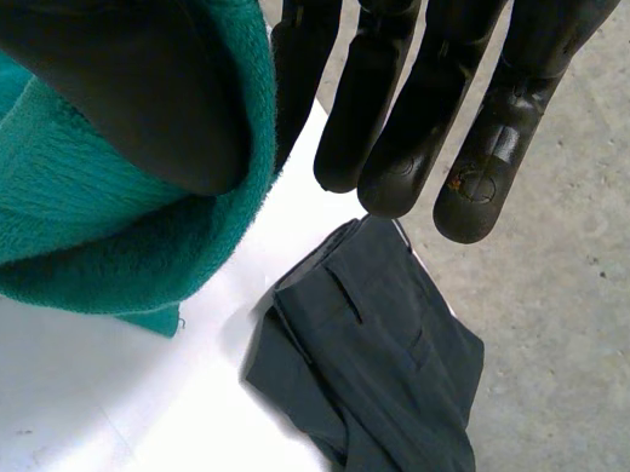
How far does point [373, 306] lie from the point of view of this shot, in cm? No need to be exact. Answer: 37 centimeters from the camera.
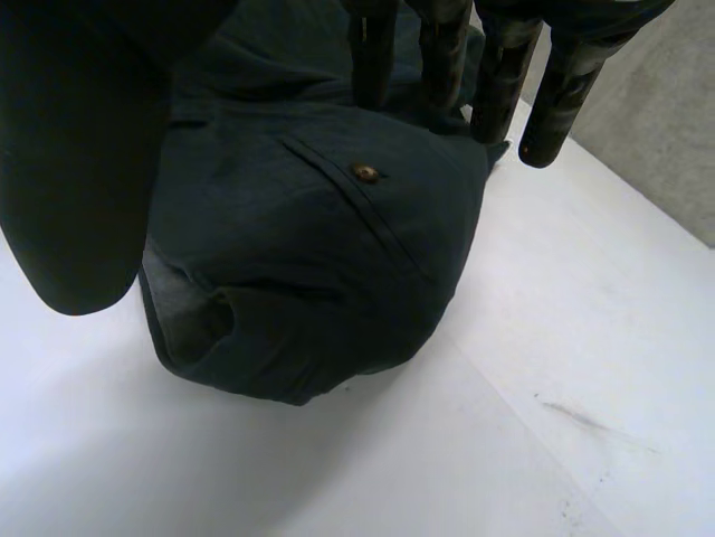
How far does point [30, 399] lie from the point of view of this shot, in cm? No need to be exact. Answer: 15 centimeters from the camera.
